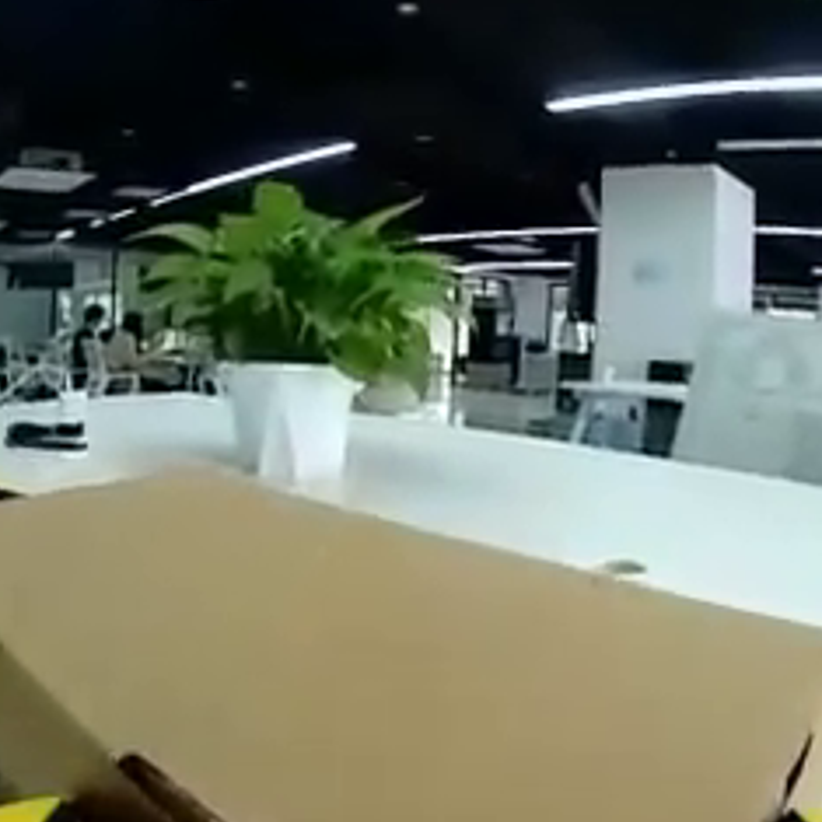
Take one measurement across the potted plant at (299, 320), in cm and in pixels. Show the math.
Real size ≈ 25.4 cm
Edge pixels: (226, 363), (419, 250)
Apparent size = √((419 − 226)² + (363 − 250)²) = 224 px
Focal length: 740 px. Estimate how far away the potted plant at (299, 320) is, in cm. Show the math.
Depth = focal length × real size ÷ apparent size = 740 × 25.4 ÷ 224 = 83.9 cm
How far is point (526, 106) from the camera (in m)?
4.196
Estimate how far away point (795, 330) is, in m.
1.029
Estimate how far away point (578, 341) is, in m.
5.149
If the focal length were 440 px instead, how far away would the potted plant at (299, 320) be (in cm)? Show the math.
Depth = focal length × real size ÷ apparent size = 440 × 25.4 ÷ 224 = 49.9 cm
